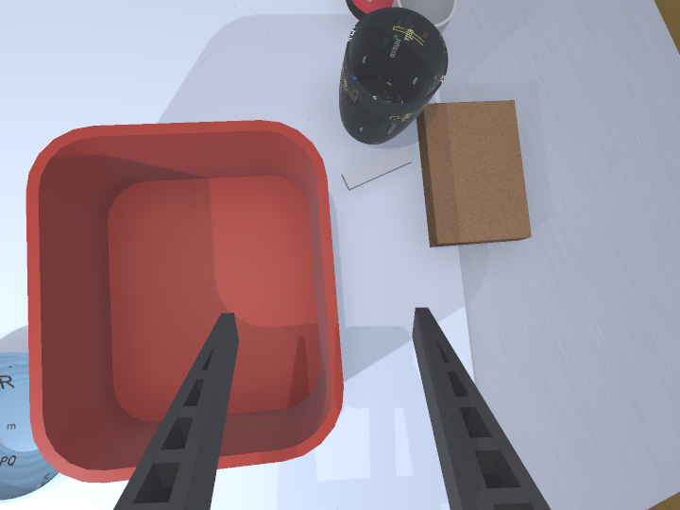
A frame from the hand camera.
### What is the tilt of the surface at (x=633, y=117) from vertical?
90°

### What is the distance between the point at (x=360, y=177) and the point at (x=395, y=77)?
96 millimetres

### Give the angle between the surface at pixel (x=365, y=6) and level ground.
90°

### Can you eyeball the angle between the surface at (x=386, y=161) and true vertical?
90°

